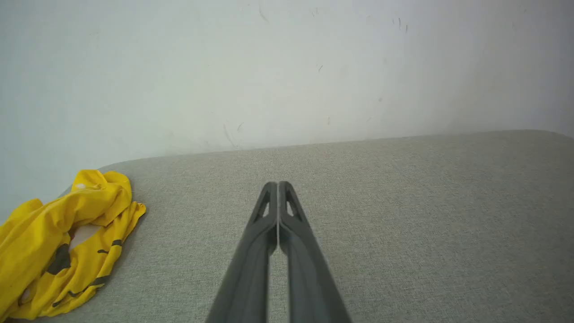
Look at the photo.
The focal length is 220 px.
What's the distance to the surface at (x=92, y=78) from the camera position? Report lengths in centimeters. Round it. 48
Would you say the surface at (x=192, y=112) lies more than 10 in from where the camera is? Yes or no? Yes.
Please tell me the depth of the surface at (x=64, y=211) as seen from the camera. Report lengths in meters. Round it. 0.22
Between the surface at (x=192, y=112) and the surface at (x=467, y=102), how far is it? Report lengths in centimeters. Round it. 71
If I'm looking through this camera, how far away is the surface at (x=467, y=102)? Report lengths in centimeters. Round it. 57
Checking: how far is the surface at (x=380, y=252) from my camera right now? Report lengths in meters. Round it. 0.23
